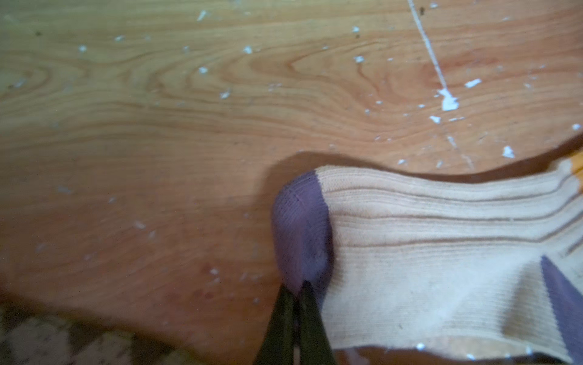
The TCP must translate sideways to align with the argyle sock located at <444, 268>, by 71 millimetres to the right.
